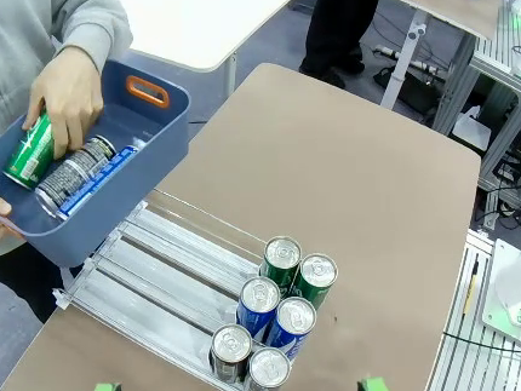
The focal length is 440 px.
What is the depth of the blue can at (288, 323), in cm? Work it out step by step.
Actual span ≈ 4.6 cm
Opposite edges: (276, 316), (307, 335)
Apparent span = √((307 − 276)² + (335 − 316)²) = 36 px
Distance = focal length × actual span / apparent span = 440 × 4.6 / 36 = 56.2 cm
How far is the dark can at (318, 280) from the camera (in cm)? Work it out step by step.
Actual span ≈ 4.8 cm
Opposite edges: (299, 269), (330, 287)
Apparent span = √((330 − 299)² + (287 − 269)²) = 36 px
Distance = focal length × actual span / apparent span = 440 × 4.8 / 36 = 58.7 cm
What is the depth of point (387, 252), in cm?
77.7
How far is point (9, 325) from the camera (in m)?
1.552
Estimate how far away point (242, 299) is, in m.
0.556
